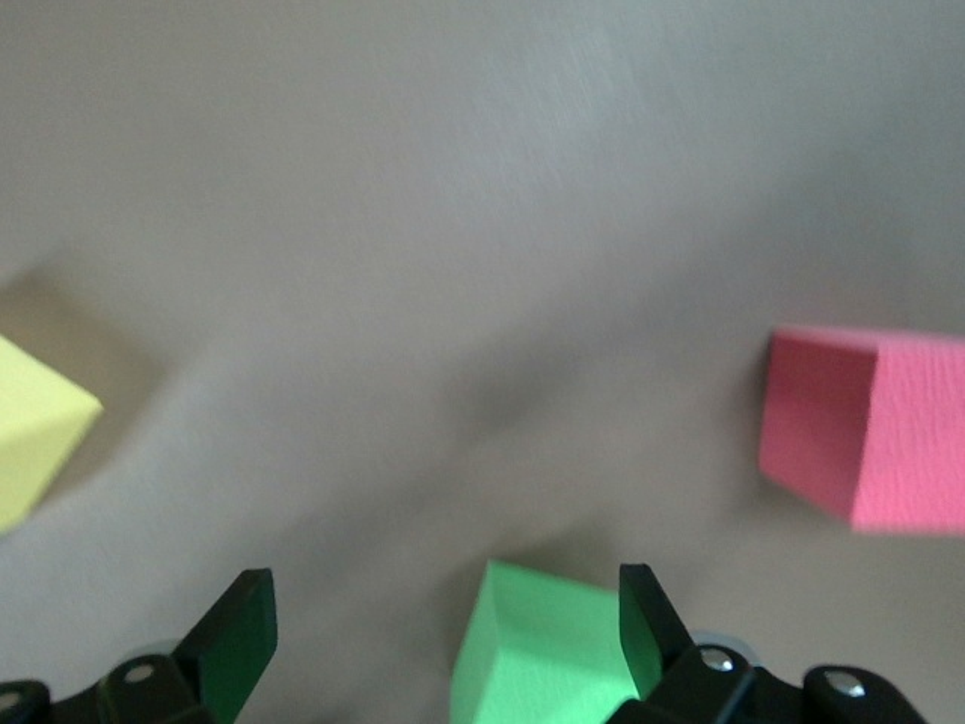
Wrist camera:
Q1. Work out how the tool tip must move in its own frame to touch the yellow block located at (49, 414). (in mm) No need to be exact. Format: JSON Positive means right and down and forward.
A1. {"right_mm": -139, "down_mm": -38, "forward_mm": 41}

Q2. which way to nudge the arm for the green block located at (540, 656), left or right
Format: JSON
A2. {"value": "right"}

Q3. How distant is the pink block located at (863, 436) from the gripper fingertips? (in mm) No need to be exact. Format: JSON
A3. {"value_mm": 138}

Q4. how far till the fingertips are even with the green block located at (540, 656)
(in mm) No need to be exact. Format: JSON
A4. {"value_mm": 26}

